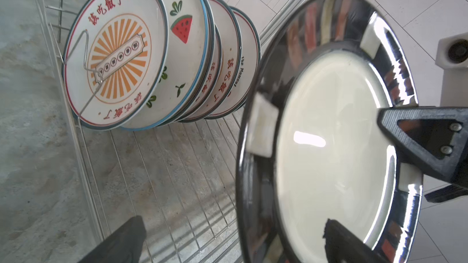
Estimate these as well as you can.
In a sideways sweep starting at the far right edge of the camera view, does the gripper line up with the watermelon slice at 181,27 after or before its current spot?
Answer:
after
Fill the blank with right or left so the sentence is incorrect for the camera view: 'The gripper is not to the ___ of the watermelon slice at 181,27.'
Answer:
right
